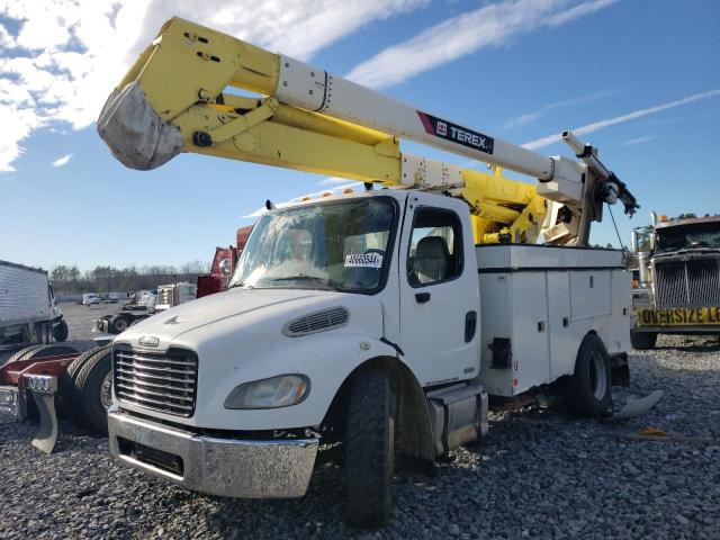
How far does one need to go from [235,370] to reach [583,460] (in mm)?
3624

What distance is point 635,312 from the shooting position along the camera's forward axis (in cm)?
1268

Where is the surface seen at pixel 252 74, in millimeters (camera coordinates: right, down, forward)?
(-990, -1799, 4891)

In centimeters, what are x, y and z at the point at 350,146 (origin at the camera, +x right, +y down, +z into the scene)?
(-11, -138, 595)

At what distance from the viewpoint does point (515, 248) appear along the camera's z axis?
5.32m

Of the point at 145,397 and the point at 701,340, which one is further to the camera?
the point at 701,340

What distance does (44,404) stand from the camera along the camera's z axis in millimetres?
6164

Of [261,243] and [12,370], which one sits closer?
[261,243]

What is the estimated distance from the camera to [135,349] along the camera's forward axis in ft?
12.4

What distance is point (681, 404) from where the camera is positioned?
6.98 m

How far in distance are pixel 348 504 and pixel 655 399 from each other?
16.5 ft

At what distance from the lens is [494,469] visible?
4.84 meters

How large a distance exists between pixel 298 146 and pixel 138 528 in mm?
3627

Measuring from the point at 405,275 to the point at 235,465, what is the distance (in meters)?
1.94

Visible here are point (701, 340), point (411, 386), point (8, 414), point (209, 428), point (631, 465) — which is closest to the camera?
point (209, 428)

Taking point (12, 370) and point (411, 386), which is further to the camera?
point (12, 370)

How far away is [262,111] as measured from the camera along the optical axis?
5016 mm

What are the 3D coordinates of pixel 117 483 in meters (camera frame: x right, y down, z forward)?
(-2.18, 1.92, 4.78)

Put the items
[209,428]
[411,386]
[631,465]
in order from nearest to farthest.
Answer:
1. [209,428]
2. [411,386]
3. [631,465]

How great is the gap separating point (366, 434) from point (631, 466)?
285cm

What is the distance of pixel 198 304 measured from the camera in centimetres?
432

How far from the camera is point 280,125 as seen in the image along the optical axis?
17.3 feet

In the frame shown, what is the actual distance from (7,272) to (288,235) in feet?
48.7
